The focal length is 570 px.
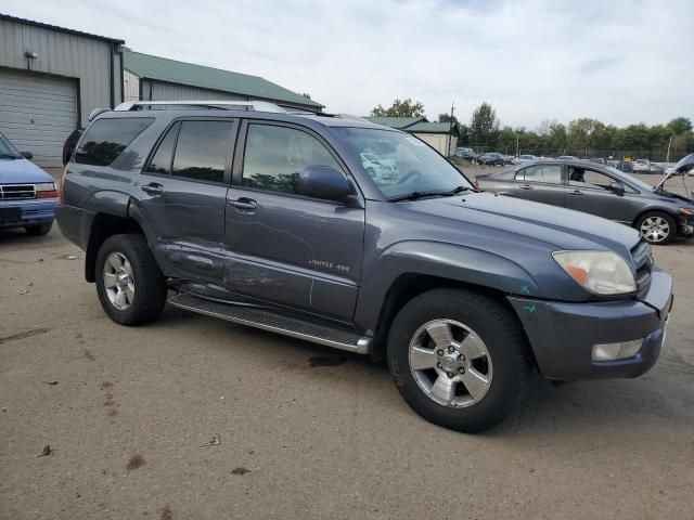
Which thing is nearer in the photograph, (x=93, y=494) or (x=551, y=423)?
(x=93, y=494)

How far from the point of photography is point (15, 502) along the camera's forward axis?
8.38 feet

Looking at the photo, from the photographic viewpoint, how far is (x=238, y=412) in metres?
3.44

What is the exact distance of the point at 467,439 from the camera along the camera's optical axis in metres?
3.24

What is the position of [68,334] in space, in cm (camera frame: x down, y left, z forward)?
(60, 225, 465)

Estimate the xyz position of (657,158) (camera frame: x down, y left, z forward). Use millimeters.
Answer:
(-8938, -27387, 50656)

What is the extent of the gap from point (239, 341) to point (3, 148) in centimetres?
654

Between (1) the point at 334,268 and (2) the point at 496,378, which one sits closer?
(2) the point at 496,378

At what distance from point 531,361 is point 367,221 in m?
1.24

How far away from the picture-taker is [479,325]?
3090 millimetres

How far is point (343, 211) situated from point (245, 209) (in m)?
0.80

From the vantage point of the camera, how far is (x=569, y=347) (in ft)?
9.61

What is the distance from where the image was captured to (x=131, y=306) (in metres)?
4.72

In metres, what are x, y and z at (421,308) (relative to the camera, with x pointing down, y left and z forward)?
(0.28, -0.42, 3.28)

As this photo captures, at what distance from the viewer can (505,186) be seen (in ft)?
37.3

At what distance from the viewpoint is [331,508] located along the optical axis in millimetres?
2594

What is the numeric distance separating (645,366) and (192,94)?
3311cm

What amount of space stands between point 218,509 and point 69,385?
67.4 inches

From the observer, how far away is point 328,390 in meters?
3.79

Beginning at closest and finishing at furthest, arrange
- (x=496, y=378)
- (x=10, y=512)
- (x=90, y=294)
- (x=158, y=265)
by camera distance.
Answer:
(x=10, y=512), (x=496, y=378), (x=158, y=265), (x=90, y=294)

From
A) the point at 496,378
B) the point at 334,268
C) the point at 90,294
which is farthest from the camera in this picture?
the point at 90,294

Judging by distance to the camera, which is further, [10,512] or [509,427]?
[509,427]

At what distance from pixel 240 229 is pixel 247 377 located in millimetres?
1032
